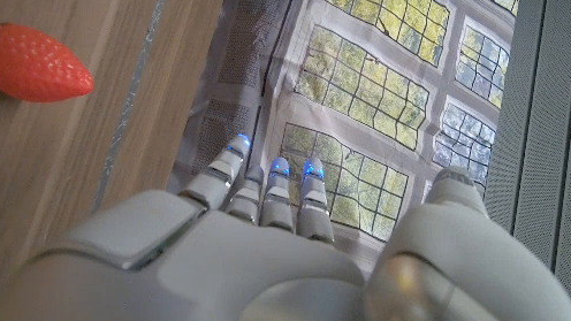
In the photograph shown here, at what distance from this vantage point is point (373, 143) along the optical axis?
0.604 meters

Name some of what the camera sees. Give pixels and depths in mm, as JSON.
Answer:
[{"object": "red strawberry-shaped toy", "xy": [33, 63], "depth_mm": 161}]

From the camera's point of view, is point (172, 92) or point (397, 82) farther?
point (397, 82)

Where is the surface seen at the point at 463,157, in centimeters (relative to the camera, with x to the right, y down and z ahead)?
(51.2, -0.9, 69.8)

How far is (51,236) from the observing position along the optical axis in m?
0.256

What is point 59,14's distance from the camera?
20.4 centimetres

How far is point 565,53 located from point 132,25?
1.844 metres

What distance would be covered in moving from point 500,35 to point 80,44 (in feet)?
3.247

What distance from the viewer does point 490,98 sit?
0.712 meters

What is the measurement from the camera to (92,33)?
24.3 cm

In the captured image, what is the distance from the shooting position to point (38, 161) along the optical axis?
8.65 inches

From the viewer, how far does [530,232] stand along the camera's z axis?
1138mm

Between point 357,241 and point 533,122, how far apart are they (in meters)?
1.392

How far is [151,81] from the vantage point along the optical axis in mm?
376

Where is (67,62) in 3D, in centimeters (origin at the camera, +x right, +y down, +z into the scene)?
(-13.4, -5.6, 17.0)

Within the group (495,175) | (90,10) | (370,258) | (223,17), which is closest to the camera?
(90,10)

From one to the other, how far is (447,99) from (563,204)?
0.940 m

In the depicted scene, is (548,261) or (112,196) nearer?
(112,196)
